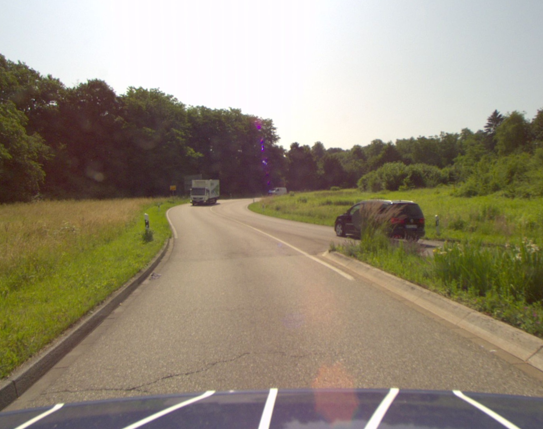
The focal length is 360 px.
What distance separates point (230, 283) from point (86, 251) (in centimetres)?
498

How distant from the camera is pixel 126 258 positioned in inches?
372

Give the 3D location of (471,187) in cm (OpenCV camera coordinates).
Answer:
(1727, -236, 3055)

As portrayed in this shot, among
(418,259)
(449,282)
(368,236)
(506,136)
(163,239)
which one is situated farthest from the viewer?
(506,136)

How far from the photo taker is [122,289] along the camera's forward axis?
6512mm

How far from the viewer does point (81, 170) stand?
60.0m

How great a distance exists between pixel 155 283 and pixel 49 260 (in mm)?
2500

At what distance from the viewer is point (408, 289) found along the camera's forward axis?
6081 mm

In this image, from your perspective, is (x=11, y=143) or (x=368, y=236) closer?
(x=368, y=236)

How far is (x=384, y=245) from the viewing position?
28.9ft

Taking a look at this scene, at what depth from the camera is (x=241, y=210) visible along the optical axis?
39705mm

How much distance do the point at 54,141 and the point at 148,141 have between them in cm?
1614

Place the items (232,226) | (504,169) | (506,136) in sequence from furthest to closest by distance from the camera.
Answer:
(506,136) → (504,169) → (232,226)

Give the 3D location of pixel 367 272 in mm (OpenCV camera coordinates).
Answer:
(2007, 1204, 7432)

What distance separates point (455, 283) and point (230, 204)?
47.1 m

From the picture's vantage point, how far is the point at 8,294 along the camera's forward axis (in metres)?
6.13

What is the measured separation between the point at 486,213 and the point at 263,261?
1208cm

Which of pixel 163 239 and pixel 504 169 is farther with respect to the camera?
pixel 504 169

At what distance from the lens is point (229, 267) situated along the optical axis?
9280mm

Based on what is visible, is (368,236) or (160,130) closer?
(368,236)

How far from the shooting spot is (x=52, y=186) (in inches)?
2014

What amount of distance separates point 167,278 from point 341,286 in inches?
155

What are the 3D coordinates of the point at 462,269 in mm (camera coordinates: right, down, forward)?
(2891, 834, 5382)
